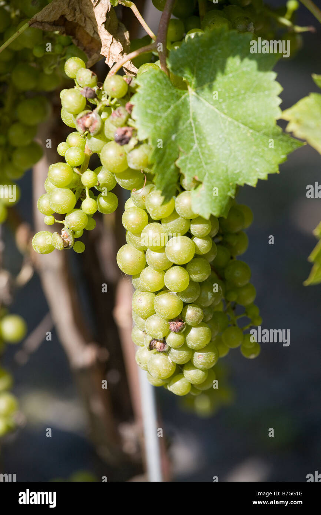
Between the grape stem at pixel (288, 22) and the green grape leaf at pixel (213, 119), the one that lies farther from the camera is the grape stem.
The camera sees the single green grape at pixel (130, 259) at a depth of 322 millimeters.
distance from the surface at (270, 150) to the bunch of green grapes at pixel (156, 237) is roughly 64 millimeters
The surface at (111, 126) appears at a camera distance of 287 millimeters.
Judging by eye, the bunch of green grapes at pixel (156, 237) is 310 millimeters from the camera.
